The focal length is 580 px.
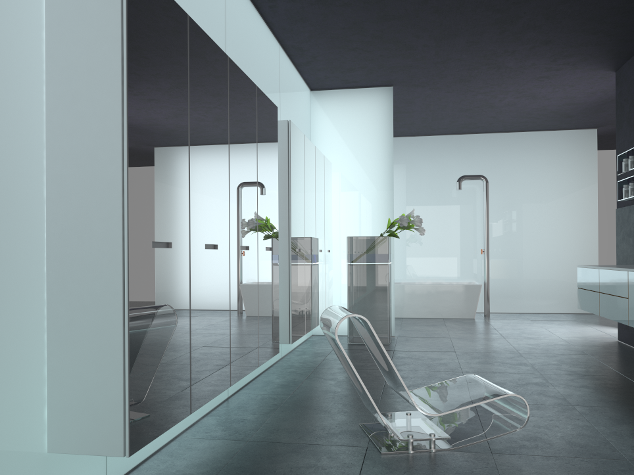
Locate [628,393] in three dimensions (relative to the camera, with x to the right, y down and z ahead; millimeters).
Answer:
(2740, 1372, 5099)

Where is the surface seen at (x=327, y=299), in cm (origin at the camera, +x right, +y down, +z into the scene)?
(14, 85, 791)

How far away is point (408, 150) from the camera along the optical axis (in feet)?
41.3

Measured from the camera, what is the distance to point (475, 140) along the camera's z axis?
12339mm

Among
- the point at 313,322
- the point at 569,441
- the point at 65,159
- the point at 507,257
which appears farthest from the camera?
the point at 507,257

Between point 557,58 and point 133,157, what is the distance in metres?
6.75

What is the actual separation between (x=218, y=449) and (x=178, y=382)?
2.88 ft

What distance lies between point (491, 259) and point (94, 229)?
10707 millimetres

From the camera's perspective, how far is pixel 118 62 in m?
2.57

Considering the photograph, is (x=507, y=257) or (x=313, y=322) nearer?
(x=313, y=322)

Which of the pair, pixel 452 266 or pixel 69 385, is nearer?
pixel 69 385

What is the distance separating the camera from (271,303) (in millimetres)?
4969

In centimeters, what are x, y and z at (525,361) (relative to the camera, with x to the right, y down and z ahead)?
(238, 142, 663)

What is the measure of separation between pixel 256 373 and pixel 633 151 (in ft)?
17.0

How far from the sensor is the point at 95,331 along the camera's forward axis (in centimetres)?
255

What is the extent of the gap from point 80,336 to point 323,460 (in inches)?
66.0

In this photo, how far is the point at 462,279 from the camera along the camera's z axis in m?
12.3

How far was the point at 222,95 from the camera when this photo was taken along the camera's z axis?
380 centimetres

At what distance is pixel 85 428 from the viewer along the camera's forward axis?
2.55m

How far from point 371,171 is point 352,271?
5.58 feet

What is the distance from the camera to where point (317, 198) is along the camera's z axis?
7.29m

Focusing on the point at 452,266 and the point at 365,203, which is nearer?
the point at 365,203

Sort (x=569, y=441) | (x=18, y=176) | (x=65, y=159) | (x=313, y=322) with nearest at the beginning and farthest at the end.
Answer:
(x=18, y=176) → (x=65, y=159) → (x=569, y=441) → (x=313, y=322)
